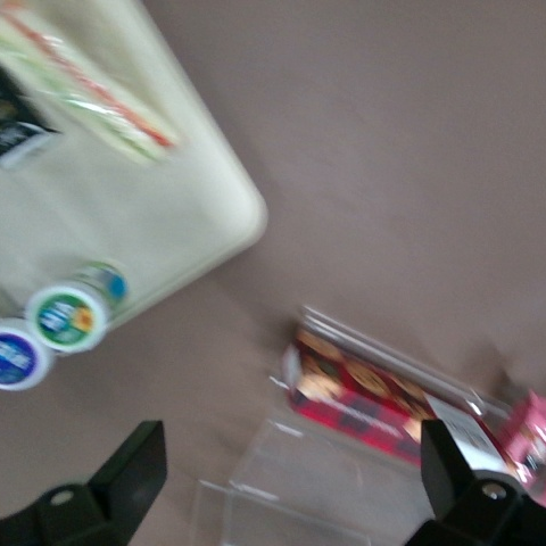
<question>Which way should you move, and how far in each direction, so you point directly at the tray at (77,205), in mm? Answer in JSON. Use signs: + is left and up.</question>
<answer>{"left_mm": 215, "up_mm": 84}</answer>
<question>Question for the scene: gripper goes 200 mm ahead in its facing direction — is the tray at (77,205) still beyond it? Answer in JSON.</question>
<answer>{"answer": true}</answer>
